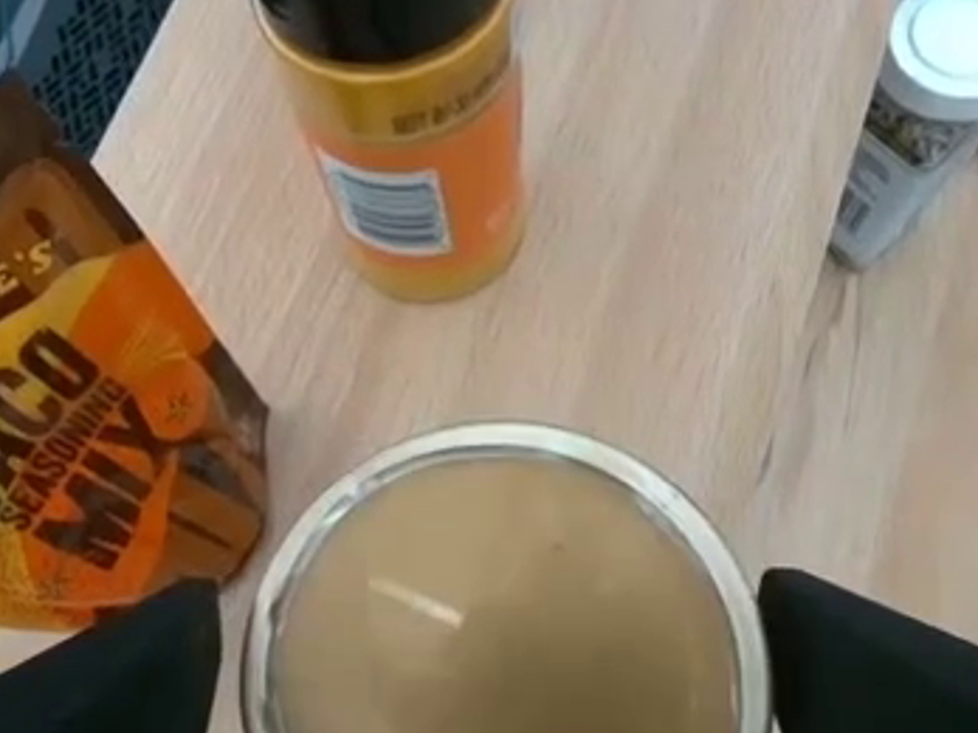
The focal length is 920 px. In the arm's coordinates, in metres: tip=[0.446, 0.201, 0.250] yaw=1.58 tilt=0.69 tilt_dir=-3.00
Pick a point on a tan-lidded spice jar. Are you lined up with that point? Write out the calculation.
Tan-lidded spice jar: pixel (503, 680)
Going straight down, the gripper lands at: (503, 616)
Gap right in the picture ≈ 0.000 m
Gap up in the picture ≈ -0.008 m
Picture right, in the arm's axes = (cos(yaw), sin(yaw)) = (cos(1.58), sin(1.58)) = (-0.009, 1.000)
Picture up, in the arm's axes = (-sin(yaw), cos(yaw)) = (-1.000, -0.009)
Move = gap right × picture right + gap up × picture up = 0.000 × (-0.009, 1.000) + (-0.008) × (-1.000, -0.009) = (0.008, 0.000) m
New position = tip + move = (0.446, 0.201) + (0.008, 0.000) = (0.454, 0.201) m
Length of the move = √(0.008² + 0.000²) = 0.008 m
Lined up (within 0.02 m)? 0.008 < 0.02, so yes
